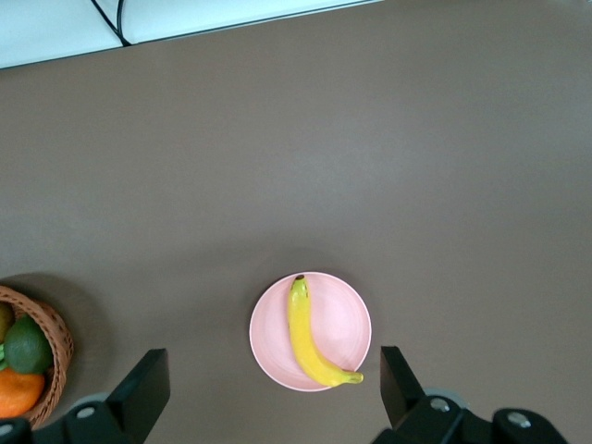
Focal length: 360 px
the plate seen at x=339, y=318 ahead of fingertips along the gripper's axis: 0.411 meters
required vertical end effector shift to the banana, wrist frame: 0.221 meters down
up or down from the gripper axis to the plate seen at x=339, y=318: down
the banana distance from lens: 0.573 meters
